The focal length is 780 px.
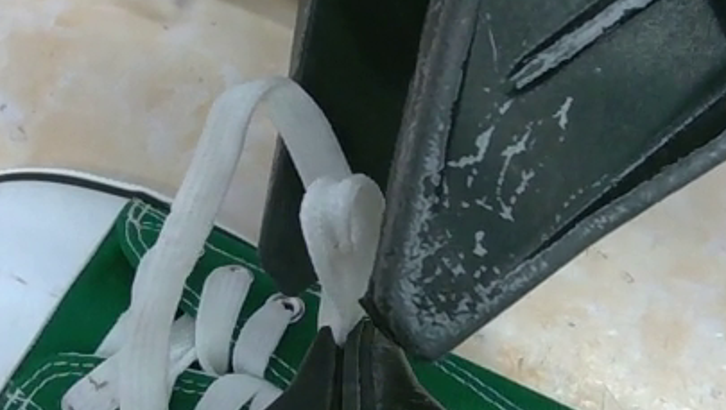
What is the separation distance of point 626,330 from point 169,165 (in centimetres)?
16.4

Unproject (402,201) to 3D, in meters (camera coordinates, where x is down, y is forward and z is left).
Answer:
(0.000, 0.098, -0.005)

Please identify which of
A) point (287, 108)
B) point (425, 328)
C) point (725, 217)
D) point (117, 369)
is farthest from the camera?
point (725, 217)

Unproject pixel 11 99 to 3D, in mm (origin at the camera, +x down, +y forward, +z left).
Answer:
(-38, 282, 128)

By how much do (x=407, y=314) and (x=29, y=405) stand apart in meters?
0.139

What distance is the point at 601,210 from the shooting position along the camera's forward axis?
104 millimetres

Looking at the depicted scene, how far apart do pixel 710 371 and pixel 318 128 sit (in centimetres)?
16.3

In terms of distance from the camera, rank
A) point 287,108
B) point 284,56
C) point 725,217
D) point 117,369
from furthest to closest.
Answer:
1. point 284,56
2. point 725,217
3. point 117,369
4. point 287,108

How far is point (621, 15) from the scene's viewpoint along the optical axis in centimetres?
10.3

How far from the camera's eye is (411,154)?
9.8 centimetres

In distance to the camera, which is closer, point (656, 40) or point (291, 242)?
point (656, 40)

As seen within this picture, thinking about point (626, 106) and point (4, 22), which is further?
point (4, 22)

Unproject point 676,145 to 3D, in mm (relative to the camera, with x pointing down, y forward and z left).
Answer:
(-8, 107, -43)

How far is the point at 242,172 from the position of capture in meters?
0.271

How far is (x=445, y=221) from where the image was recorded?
0.098 meters

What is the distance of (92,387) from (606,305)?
0.161 metres

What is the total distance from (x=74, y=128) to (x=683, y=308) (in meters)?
0.219

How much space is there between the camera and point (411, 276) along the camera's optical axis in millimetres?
97

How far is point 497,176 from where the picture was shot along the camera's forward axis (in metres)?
0.100

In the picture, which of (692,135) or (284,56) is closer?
(692,135)

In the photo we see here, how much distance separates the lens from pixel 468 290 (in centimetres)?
10.0

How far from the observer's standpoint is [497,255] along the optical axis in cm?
10.1
